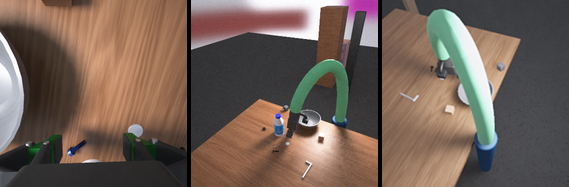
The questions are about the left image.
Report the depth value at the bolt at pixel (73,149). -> 5.5 inches
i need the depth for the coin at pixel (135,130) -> 5.6 inches
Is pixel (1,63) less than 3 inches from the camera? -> no
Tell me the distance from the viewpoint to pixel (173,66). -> 5.1 inches
